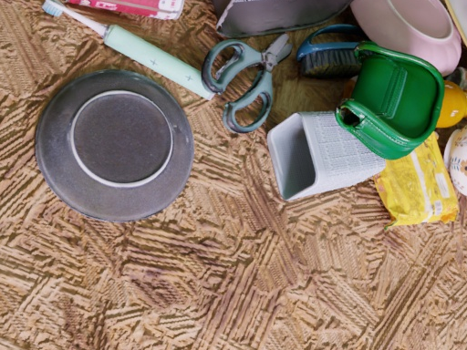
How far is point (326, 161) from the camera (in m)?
0.979
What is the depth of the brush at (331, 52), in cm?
111.8
